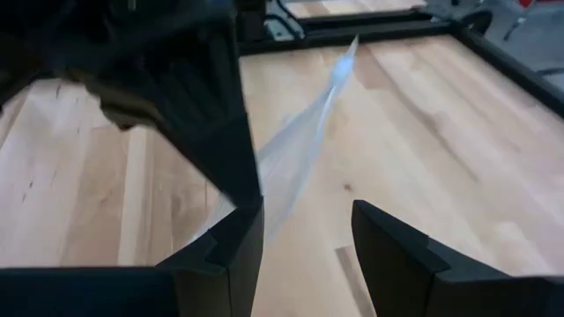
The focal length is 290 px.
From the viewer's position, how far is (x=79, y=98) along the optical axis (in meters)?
0.359

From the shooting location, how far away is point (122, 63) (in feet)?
0.306

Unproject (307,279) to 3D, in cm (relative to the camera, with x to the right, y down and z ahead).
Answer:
(1.8, 9.6, 22.8)

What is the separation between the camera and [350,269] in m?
0.234

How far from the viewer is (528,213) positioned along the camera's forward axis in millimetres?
274

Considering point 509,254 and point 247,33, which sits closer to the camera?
point 509,254

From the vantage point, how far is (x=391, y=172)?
301mm

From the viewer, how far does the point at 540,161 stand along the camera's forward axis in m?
0.318

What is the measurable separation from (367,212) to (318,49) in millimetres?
412

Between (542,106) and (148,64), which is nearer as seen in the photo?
(148,64)

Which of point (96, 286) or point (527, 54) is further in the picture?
point (527, 54)

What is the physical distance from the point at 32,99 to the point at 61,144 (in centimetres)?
10.5

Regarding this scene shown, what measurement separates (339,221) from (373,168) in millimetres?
76

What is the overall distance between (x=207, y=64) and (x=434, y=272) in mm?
98

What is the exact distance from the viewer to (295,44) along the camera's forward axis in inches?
17.42

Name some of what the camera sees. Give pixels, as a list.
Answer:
- bag (295, 150)

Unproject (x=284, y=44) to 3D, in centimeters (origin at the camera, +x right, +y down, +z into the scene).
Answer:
(0.0, -17.8, 43.8)

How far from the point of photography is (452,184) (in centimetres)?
29.3
